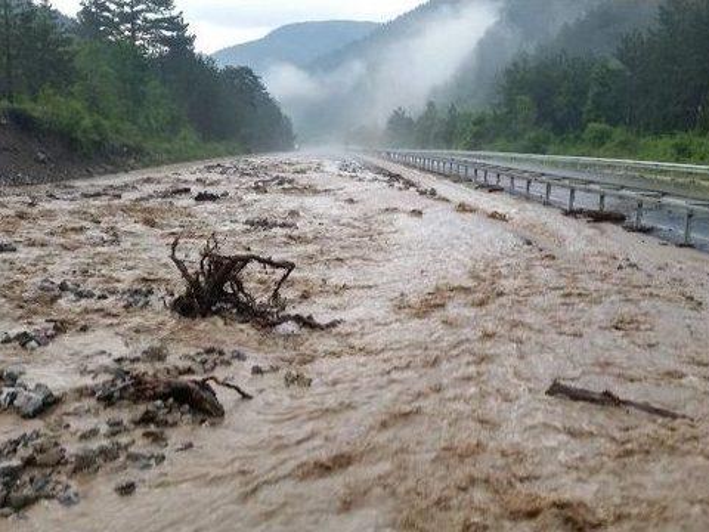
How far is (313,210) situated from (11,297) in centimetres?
1070

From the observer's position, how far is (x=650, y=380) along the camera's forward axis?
18.7 ft

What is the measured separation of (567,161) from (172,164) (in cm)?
2539

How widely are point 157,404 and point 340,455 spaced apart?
152 centimetres

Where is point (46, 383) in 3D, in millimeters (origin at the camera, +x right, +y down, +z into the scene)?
(-2377, 909, 5764)

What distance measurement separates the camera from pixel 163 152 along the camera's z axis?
168ft

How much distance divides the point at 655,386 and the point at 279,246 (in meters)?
8.18

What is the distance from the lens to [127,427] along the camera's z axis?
16.5 ft

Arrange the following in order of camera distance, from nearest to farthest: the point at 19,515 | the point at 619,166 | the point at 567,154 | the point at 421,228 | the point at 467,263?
the point at 19,515 → the point at 467,263 → the point at 421,228 → the point at 619,166 → the point at 567,154

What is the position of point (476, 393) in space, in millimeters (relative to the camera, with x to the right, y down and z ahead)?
(941, 986, 5533)

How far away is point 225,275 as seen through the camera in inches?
310

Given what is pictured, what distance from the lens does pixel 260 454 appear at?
4.68 m

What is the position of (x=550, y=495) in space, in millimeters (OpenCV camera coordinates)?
(1094, 1285, 3985)

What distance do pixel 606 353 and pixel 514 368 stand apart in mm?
985

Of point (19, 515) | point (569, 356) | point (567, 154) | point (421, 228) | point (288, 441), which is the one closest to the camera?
point (19, 515)

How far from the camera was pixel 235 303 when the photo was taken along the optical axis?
7906 mm

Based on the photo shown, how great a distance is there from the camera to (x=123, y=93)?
192ft

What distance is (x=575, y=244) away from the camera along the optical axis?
12.7 metres

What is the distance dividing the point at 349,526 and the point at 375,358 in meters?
2.72

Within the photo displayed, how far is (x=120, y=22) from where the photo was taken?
246 ft

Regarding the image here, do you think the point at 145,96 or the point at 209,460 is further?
the point at 145,96

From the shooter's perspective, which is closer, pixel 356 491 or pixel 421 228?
pixel 356 491

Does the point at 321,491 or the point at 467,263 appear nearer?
the point at 321,491
